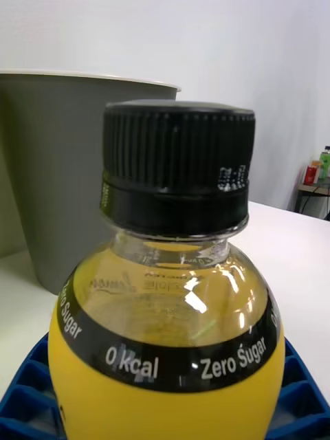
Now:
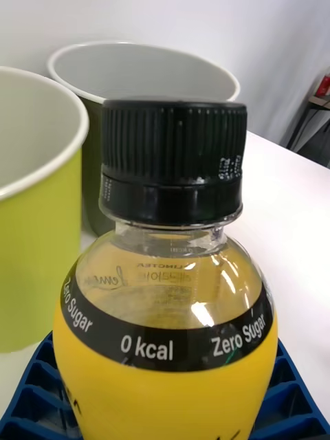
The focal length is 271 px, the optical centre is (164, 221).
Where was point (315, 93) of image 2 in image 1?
[304, 182]
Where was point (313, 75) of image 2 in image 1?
[295, 163]
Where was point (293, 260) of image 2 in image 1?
[302, 306]
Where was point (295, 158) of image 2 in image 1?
[288, 215]
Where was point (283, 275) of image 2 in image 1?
[291, 324]
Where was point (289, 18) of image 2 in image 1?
[254, 106]
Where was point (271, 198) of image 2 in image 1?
[265, 246]
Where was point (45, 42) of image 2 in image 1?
out of view
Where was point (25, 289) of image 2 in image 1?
out of view
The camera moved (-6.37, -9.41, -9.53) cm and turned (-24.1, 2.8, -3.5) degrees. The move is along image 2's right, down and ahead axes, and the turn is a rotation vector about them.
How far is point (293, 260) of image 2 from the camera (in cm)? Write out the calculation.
Match in image 1: (302, 306)
Lens distortion: small
Without the rotation = (302, 306) rotated by (24.1, -2.8, 3.5) degrees = (278, 196)
Disparity in y = 196 - 260 = -64 px
Pixels from centre = 196 - 221 = -25 px
Depth = (focal length × move down - pixels from centre × move ahead) / disparity = (271 × (-9.41) - (-25) × (-9.53)) / (-64) = (-2550.11 - 238.25) / (-64) = -2788.36 / (-64) = 43.6 cm
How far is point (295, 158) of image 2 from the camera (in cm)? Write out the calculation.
Match in image 1: (288, 215)
Lens distortion: small
Without the rotation = (288, 215) rotated by (24.1, -2.8, 3.5) degrees = (287, 102)
Disparity in y = 102 - 158 = -56 px
Pixels from centre = 102 - 221 = -119 px
Depth = (focal length × move down - pixels from centre × move ahead) / disparity = (271 × (-9.41) - (-119) × (-9.53)) / (-56) = (-2550.11 - 1134.07) / (-56) = -3684.18 / (-56) = 65.8 cm
